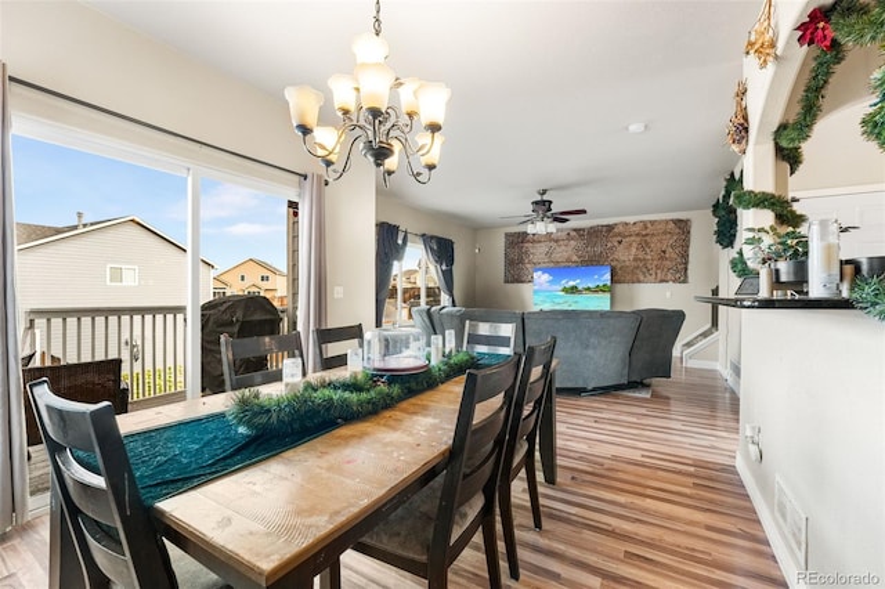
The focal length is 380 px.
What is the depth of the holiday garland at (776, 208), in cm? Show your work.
Opposite edges: (732, 196), (807, 218)
True span ≈ 38.7 cm
Apparent span = √((807 − 732)² + (218 − 196)²) = 78 px
Depth = focal length × true span ÷ apparent span = 380 × 38.7 ÷ 78 = 188.5 cm
